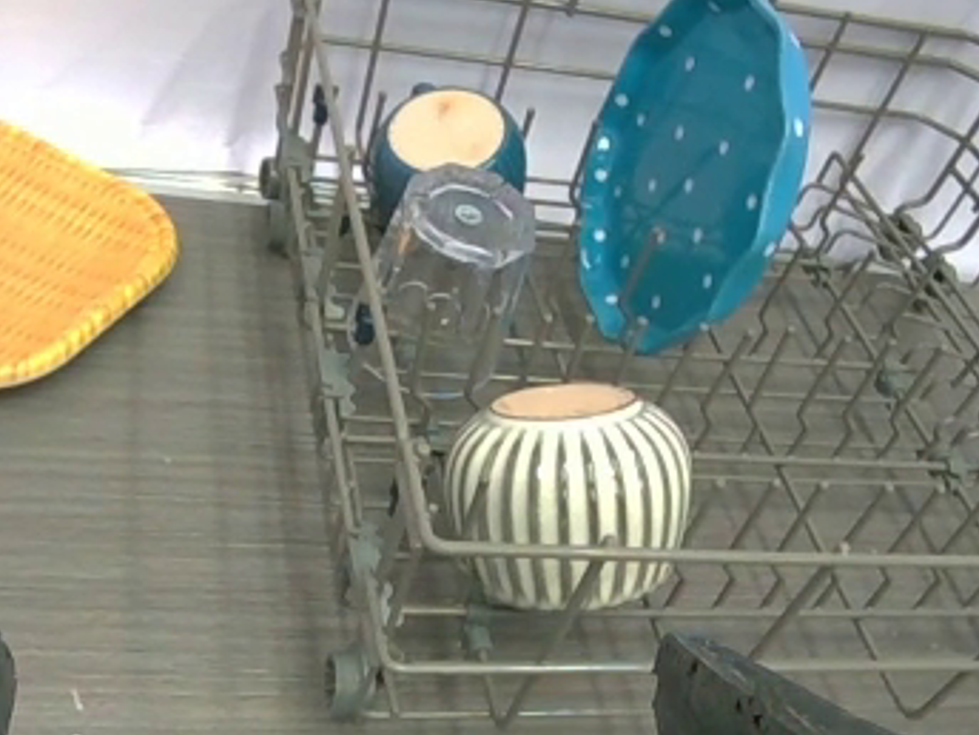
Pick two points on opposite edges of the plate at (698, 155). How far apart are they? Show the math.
Real span ≈ 19.0 cm
Opposite edges: (612, 340), (770, 5)
Apparent span = √((770 - 612)² + (340 - 5)²) = 370 px
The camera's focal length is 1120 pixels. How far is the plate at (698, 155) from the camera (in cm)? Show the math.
Depth = focal length × real span / apparent span = 1120 × 19.0 / 370 = 57.5 cm
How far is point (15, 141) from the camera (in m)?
0.672
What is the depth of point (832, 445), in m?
0.667
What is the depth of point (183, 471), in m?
0.558
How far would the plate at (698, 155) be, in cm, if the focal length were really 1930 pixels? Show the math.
Depth = focal length × real span / apparent span = 1930 × 19.0 / 370 = 99.1 cm
